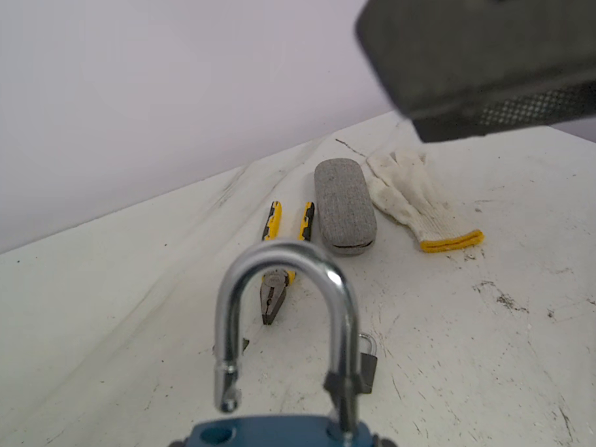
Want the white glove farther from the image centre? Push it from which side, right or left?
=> Left
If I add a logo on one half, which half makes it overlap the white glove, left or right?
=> Right
